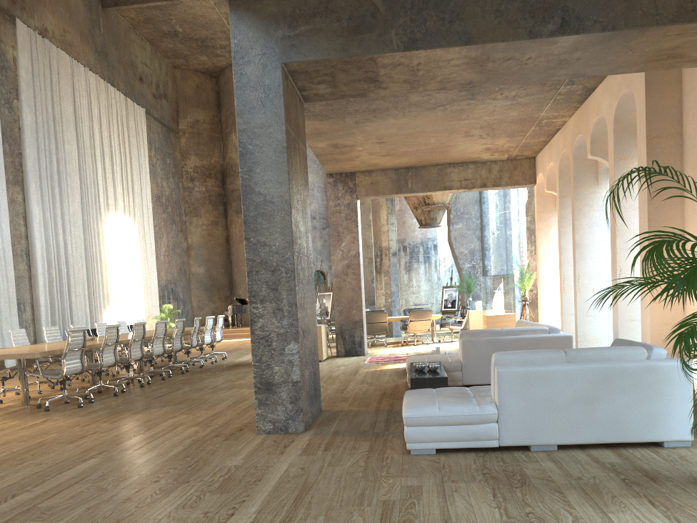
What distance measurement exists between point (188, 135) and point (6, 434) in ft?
76.9

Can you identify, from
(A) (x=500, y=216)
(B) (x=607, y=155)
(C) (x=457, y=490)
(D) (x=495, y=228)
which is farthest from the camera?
(D) (x=495, y=228)

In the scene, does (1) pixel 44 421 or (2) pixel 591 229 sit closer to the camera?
(1) pixel 44 421

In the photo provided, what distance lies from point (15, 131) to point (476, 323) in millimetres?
12906

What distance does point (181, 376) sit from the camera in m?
11.0

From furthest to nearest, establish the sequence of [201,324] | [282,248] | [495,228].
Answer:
[495,228] → [201,324] → [282,248]

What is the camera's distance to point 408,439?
4508 mm

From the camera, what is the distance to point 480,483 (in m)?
3.72

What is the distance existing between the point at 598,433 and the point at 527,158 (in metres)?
9.48

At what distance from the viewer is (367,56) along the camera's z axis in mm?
5721

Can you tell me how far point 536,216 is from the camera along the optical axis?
42.9 feet

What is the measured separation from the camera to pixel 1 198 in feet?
49.3

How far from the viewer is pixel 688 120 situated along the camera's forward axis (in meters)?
6.95

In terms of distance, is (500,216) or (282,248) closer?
(282,248)

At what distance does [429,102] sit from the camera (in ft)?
29.8

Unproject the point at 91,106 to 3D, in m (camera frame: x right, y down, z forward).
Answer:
(-7.87, -4.70, 20.03)

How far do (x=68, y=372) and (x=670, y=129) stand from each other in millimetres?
7675

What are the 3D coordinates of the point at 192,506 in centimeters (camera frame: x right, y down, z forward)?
(-92, 144, 355)

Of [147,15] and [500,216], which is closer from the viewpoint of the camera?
[147,15]

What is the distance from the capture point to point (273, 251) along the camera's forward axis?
567cm

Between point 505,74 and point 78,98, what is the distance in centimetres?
1625

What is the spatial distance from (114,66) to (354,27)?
19.0 metres

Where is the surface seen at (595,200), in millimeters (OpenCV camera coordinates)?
(3892, -944, 10144)
